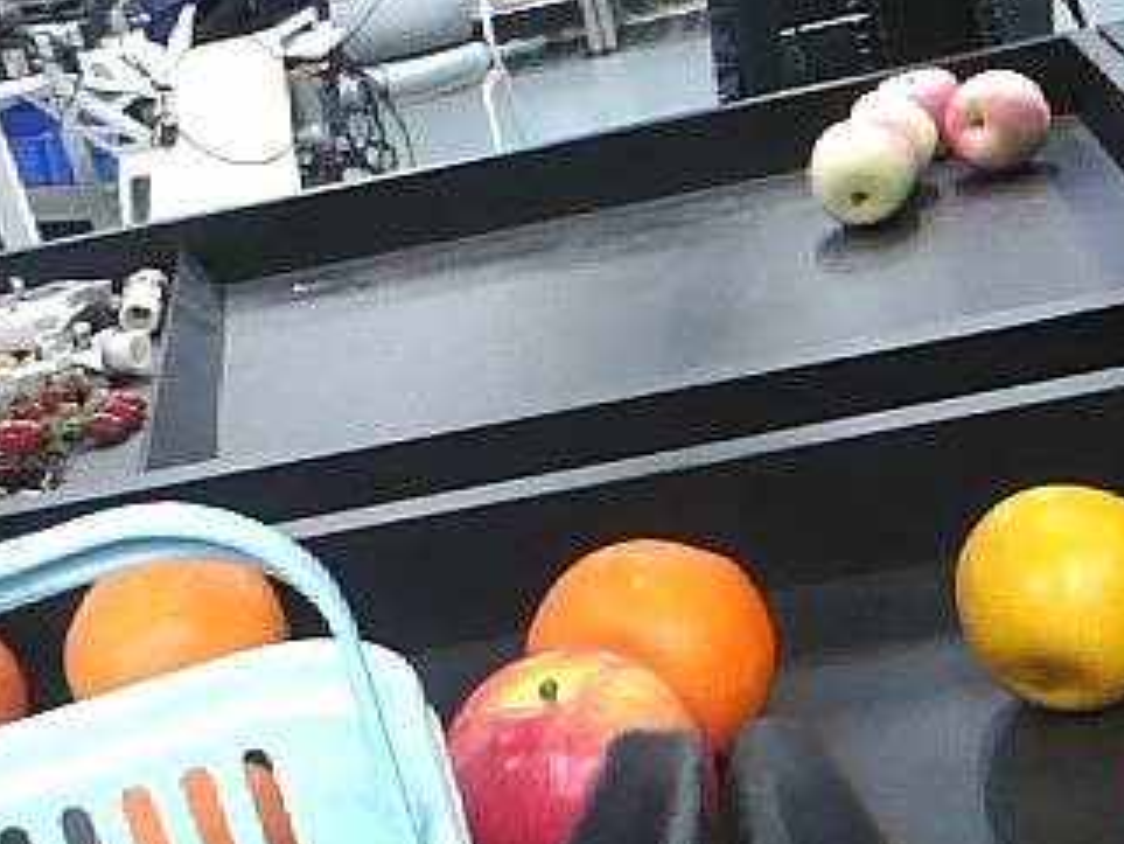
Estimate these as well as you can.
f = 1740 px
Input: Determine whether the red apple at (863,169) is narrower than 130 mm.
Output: Yes
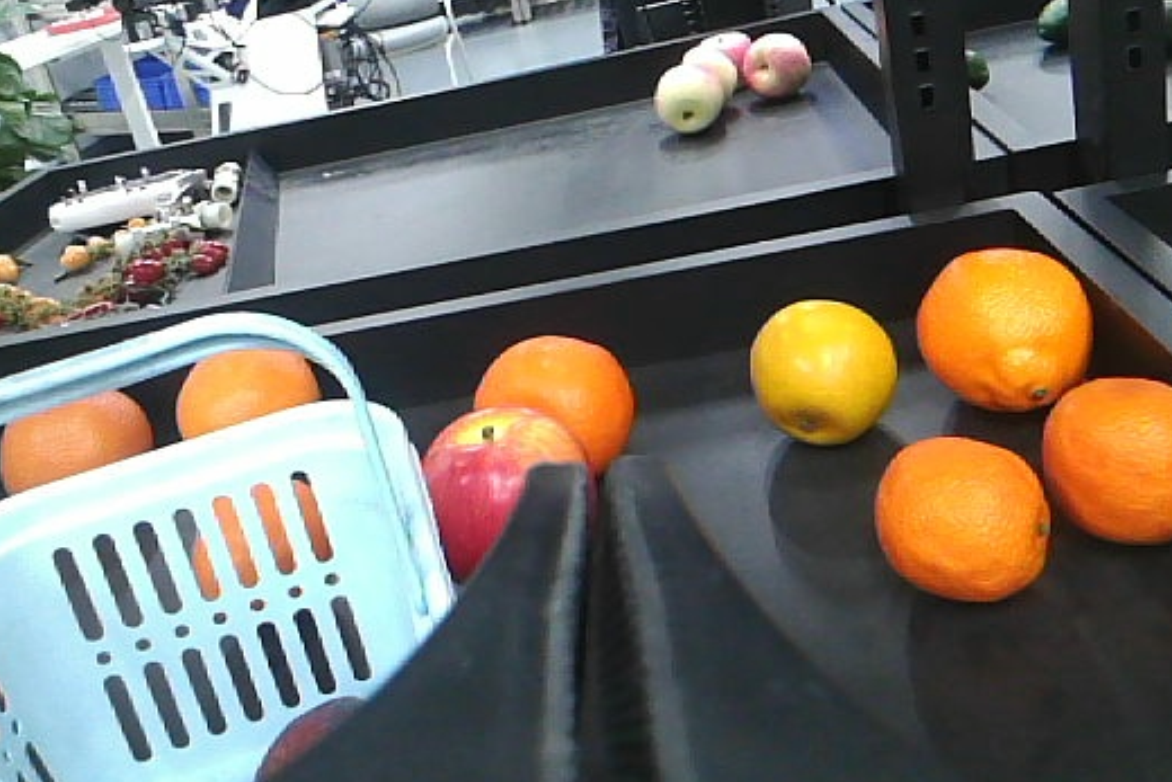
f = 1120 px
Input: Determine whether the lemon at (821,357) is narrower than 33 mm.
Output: No
